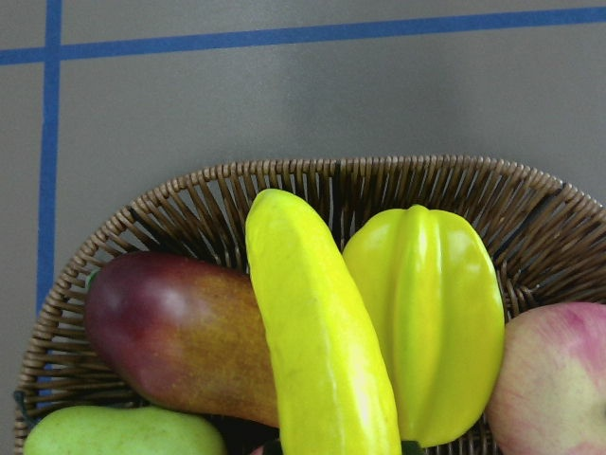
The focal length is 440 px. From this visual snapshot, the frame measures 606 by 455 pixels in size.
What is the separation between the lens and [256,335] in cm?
18.3

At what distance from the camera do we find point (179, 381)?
18.2cm

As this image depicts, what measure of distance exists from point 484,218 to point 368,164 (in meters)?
0.070

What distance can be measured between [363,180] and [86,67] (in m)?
0.189

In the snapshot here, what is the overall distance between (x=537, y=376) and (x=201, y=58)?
245 mm

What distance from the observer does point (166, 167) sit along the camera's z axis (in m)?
0.261

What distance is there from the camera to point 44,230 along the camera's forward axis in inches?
10.16

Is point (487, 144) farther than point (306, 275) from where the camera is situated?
Yes

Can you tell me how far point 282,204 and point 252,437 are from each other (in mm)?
123

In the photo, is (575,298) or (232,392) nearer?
(232,392)

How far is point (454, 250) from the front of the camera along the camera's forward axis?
0.188 metres

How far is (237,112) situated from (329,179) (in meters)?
0.085

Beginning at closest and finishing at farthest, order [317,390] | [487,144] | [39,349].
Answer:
[317,390]
[39,349]
[487,144]

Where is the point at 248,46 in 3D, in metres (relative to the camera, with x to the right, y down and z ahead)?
(-0.034, -0.111, 0.270)

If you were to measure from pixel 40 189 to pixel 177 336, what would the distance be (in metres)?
0.150

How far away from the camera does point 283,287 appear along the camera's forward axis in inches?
5.61

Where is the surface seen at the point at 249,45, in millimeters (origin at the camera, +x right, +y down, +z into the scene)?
(-33, -112, 270)

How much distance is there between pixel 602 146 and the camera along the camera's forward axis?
25.6cm

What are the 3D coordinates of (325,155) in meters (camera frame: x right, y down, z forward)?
(0.013, -0.042, 0.259)

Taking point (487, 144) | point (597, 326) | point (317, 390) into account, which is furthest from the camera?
point (487, 144)

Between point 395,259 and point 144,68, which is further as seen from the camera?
point 144,68

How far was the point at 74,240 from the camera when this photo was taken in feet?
0.842

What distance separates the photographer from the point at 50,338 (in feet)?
0.690
